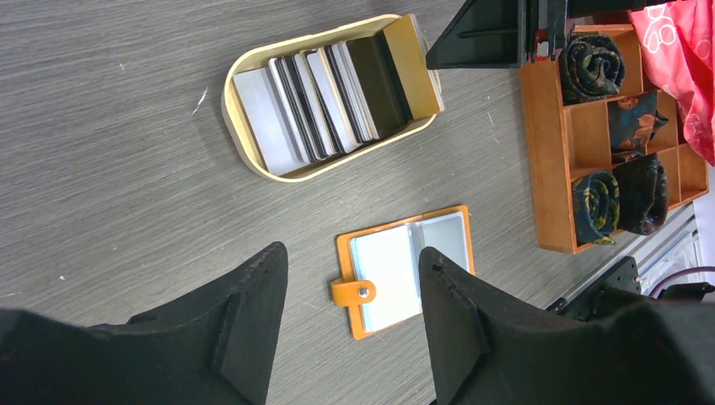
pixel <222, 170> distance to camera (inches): 11.6
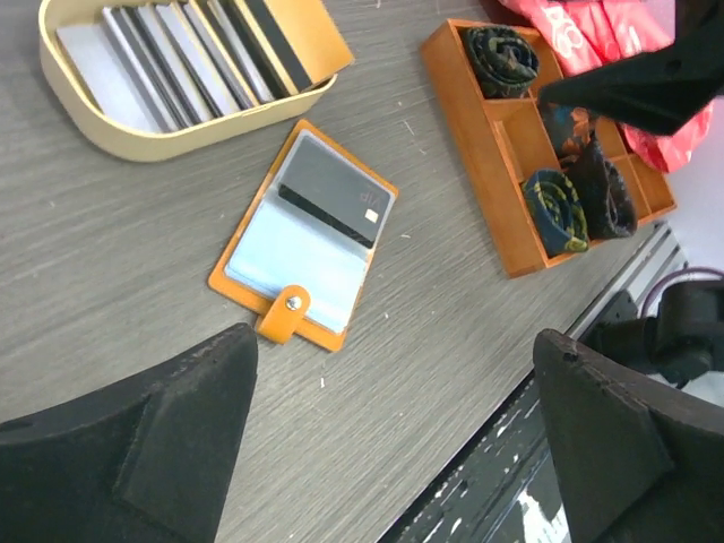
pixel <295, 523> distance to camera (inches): 12.4
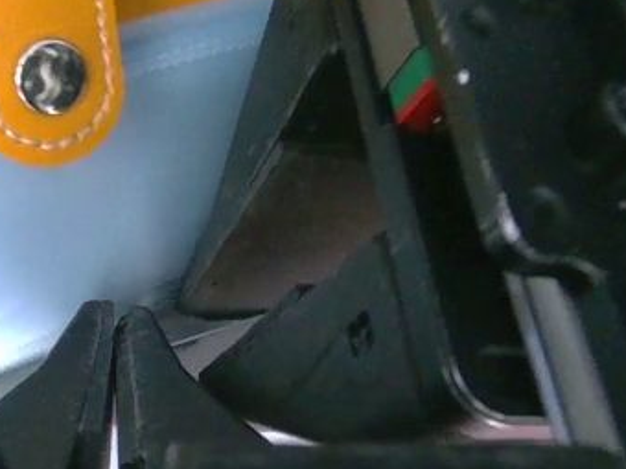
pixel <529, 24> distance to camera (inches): 3.3
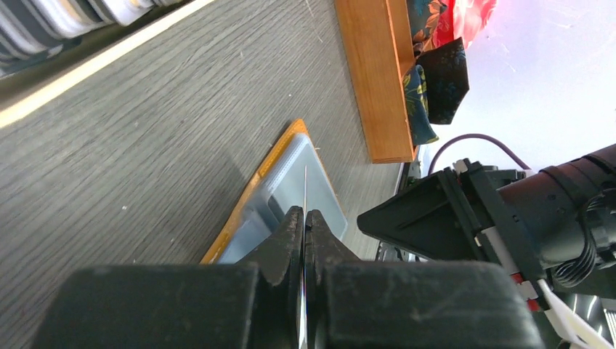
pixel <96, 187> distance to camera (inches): 4.3
